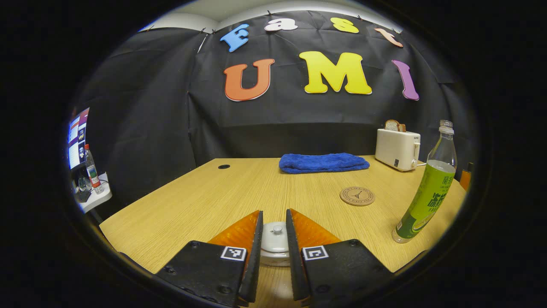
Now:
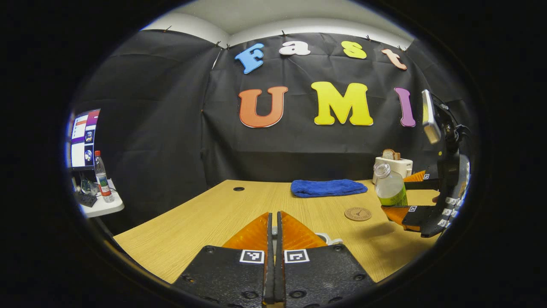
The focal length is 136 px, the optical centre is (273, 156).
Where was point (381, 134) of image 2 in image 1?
[382, 105]
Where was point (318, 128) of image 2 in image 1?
[309, 96]
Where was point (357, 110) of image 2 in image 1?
[352, 78]
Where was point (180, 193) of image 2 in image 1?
[171, 177]
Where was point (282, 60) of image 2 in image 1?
[268, 35]
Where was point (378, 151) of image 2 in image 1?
[380, 122]
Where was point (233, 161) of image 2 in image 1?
[221, 139]
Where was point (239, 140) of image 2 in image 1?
[225, 116]
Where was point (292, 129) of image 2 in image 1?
[281, 100]
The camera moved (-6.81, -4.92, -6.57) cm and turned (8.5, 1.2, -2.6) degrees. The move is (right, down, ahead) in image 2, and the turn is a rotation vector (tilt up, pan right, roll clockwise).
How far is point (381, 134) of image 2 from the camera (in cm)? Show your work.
Match in image 1: (382, 105)
Lens distortion: too large to triangulate
Depth by eye ≈ 55.7 cm
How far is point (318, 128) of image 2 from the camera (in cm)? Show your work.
Match in image 1: (309, 96)
Lens distortion: too large to triangulate
Depth by eye ≈ 66.9 cm
